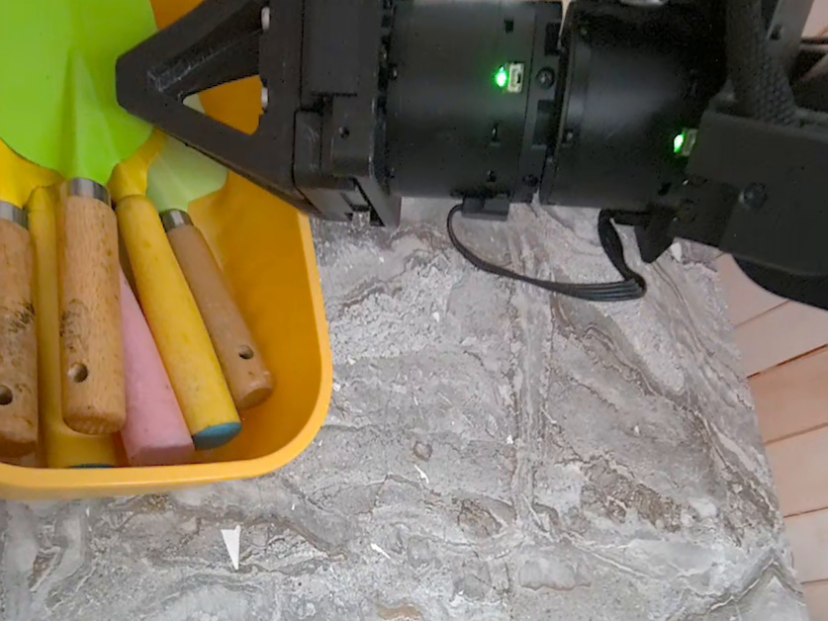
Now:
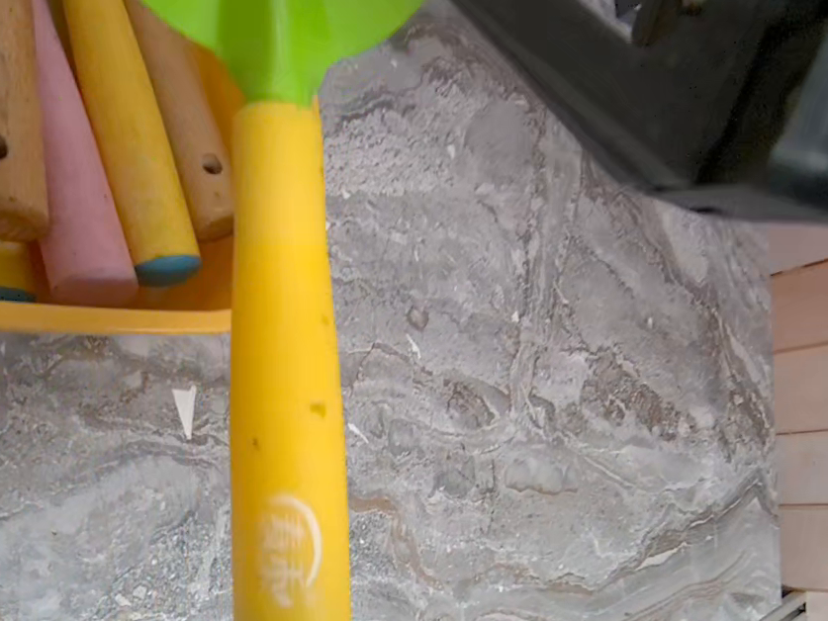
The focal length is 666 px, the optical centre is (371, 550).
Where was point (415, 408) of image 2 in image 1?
[429, 525]
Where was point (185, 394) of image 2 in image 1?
[231, 532]
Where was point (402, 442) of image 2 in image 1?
[420, 555]
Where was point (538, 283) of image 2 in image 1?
[527, 409]
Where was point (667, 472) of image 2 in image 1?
[677, 560]
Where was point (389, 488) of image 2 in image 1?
[413, 597]
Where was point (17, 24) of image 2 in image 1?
[100, 281]
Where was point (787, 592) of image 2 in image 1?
out of view
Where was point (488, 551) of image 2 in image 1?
out of view
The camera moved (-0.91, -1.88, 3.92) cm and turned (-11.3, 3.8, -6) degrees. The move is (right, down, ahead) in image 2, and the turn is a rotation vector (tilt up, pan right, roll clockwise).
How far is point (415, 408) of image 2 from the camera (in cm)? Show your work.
Same point in image 1: (429, 525)
Lens distortion: small, but non-square pixels can throw off triangulation
Estimated depth ~ 32.9 cm
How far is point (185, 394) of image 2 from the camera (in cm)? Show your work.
Same point in image 1: (231, 532)
Lens distortion: small, but non-square pixels can throw off triangulation
Estimated depth ~ 25.8 cm
